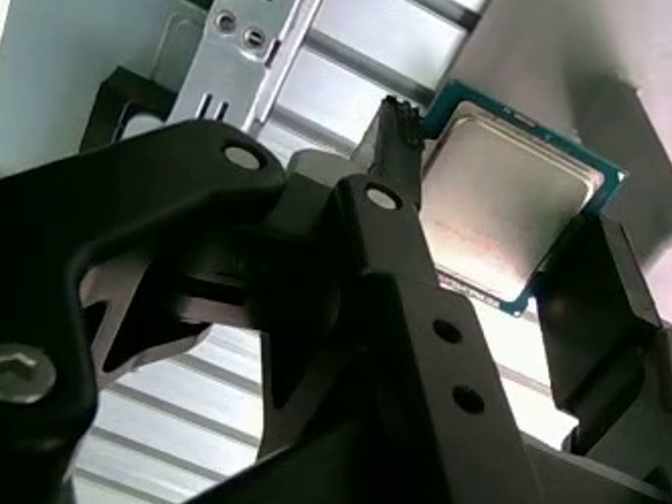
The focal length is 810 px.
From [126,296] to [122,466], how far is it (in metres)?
0.442

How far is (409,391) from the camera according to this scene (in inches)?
3.18

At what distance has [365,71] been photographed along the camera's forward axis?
1.178 ft

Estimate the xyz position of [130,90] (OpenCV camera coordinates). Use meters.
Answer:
(-0.048, -0.038, 0.197)

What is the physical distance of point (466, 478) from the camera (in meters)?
0.071

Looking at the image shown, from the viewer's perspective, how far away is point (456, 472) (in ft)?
0.234

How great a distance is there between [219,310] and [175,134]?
0.024 m

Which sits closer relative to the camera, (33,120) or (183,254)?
(183,254)

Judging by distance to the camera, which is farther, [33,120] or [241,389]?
[241,389]

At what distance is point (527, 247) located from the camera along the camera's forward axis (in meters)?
0.150

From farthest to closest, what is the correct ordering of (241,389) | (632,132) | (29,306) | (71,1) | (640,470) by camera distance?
(241,389), (632,132), (71,1), (640,470), (29,306)

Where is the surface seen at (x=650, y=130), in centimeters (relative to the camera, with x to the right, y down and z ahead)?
(12.2, -4.7, 29.8)

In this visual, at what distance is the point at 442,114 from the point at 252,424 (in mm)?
368

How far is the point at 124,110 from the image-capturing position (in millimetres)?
197

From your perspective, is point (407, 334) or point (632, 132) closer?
point (407, 334)

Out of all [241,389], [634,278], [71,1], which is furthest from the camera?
[241,389]

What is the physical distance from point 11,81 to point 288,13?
0.078m

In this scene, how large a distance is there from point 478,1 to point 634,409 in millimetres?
258

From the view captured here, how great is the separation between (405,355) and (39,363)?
3.5 cm

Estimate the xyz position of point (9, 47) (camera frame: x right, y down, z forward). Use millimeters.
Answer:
(-79, -50, 204)

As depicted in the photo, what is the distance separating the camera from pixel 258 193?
10.8 cm

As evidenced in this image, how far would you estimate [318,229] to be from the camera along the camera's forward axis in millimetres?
112

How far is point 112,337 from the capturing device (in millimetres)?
101
